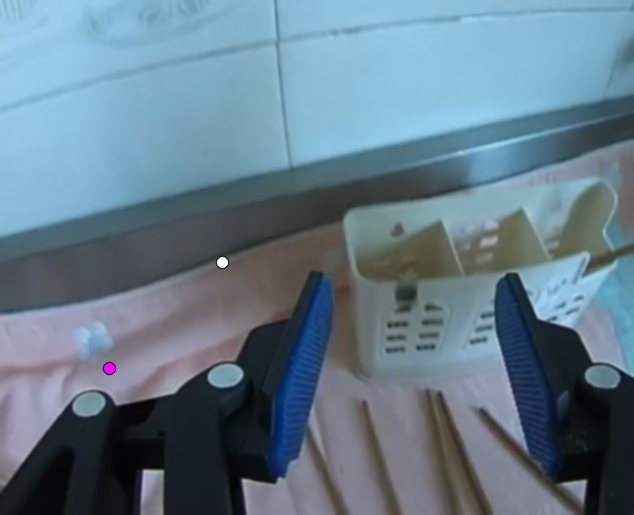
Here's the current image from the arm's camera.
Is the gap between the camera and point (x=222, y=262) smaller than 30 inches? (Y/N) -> Y
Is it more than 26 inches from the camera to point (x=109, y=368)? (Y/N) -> N
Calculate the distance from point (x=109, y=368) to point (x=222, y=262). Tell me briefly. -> Best guess: 5.7 inches.
